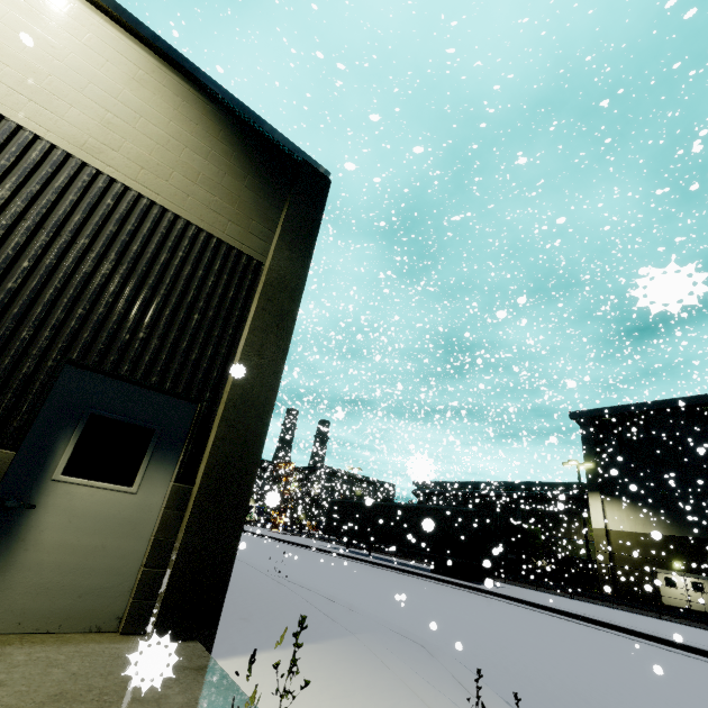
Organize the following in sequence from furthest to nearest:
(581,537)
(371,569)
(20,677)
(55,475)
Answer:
(581,537), (371,569), (55,475), (20,677)

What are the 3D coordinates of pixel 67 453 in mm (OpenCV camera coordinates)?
(-3076, 1066, 3835)

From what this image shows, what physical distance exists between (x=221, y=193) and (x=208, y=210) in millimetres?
447

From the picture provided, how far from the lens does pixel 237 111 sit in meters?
6.31

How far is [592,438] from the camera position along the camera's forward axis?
34.9 meters

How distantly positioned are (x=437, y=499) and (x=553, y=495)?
18.9 metres

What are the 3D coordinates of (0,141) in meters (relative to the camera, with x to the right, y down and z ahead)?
(-4.04, -2.43, 4.08)

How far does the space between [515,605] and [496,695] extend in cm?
1376

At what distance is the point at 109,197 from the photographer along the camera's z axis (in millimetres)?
4665

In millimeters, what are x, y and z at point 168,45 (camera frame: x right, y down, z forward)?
(-2938, -4861, 5655)

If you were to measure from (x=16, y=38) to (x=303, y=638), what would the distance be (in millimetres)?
8784

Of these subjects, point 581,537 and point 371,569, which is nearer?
point 371,569

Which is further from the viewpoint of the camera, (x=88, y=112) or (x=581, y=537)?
(x=581, y=537)

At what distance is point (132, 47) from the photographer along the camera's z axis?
5.42 m

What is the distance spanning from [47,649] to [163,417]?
2.28 m

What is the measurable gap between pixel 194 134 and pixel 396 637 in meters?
8.93

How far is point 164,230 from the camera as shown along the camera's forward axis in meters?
5.01

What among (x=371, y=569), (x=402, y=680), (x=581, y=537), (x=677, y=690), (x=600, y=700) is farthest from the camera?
(x=581, y=537)

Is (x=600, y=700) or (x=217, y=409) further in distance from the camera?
(x=600, y=700)

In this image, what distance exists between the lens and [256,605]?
6665mm

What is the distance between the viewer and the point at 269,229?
6.16 meters

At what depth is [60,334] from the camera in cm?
396

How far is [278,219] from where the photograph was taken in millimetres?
6344
